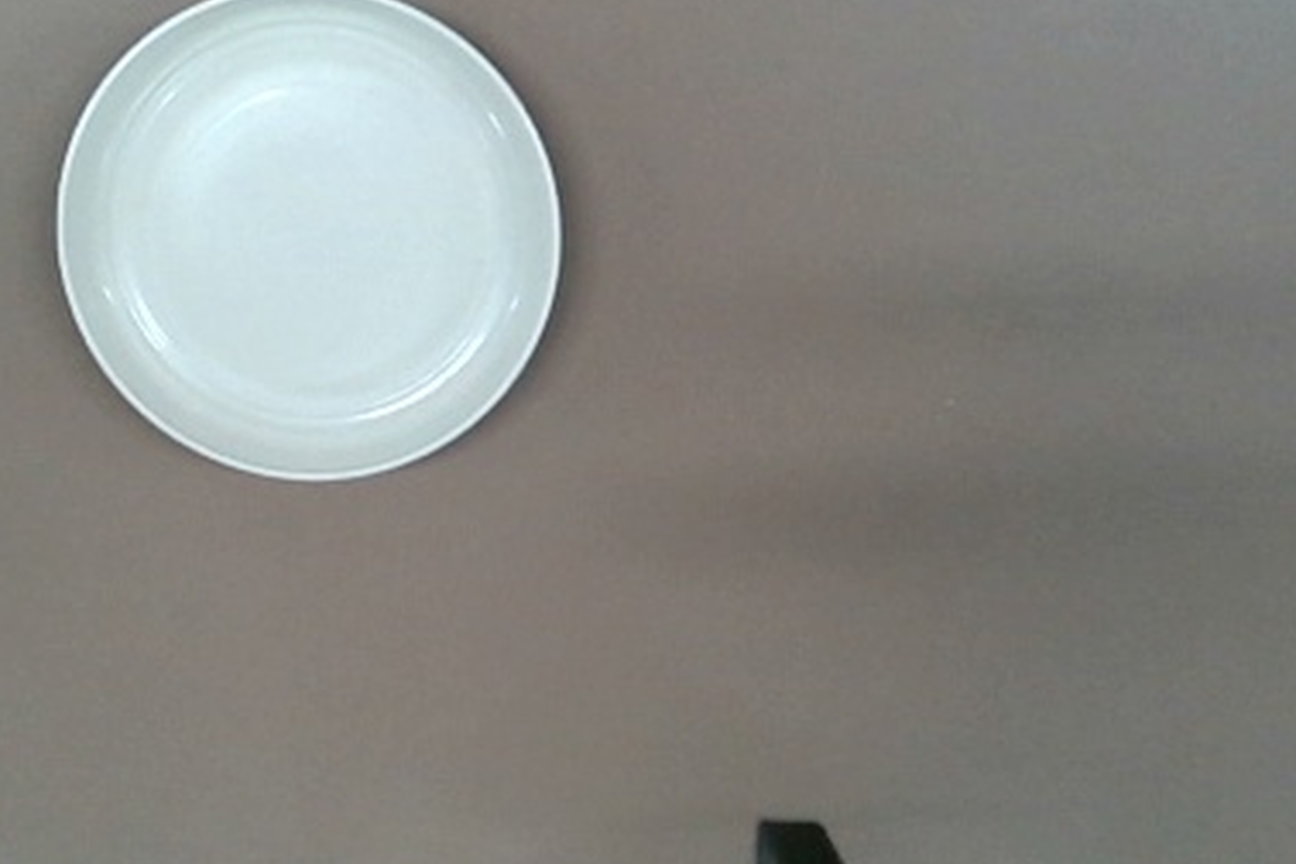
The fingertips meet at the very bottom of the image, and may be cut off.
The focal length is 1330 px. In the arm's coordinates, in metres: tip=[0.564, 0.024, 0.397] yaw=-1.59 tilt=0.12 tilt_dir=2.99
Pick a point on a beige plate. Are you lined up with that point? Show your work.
Beige plate: pixel (310, 224)
Spot straight below the gripper: (442, 288)
Offset right in the image: about -0.054 m
Offset up in the image: about 0.027 m
Image right, in the arm's axes = (cos(yaw), sin(yaw)) = (cos(-1.59), sin(-1.59)) = (-0.019, -1.000)
Image up, in the arm's axes = (-sin(yaw), cos(yaw)) = (1.000, -0.019)
Move = offset right * image right + offset up * image up = -0.054 * (-0.019, -1.000) + 0.027 * (1.000, -0.019) = (0.028, 0.053) m
New position = tip + move = (0.564, 0.024) + (0.028, 0.053) = (0.592, 0.077) m
Distance to move = sqrt(0.028^2 + 0.053^2) = 0.060 m
Lined up (within 0.02 m)? 0.060 >= 0.02, so no
